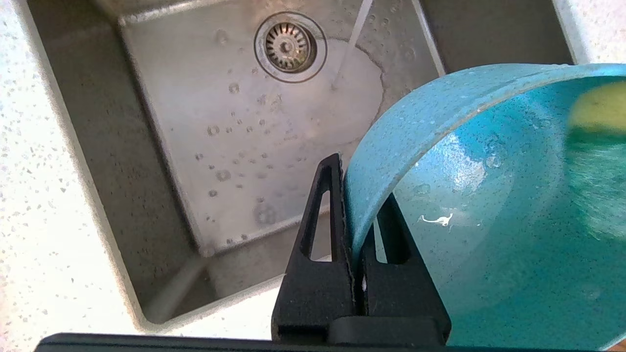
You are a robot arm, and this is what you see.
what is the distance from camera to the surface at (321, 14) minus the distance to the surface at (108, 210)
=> 26.2 cm
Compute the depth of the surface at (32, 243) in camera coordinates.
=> 25.9 cm
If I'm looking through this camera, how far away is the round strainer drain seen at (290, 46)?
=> 53.3 cm
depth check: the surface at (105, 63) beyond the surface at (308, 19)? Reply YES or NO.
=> NO
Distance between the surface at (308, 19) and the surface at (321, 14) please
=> 2.4 cm
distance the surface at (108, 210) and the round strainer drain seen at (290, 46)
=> 38.4 cm
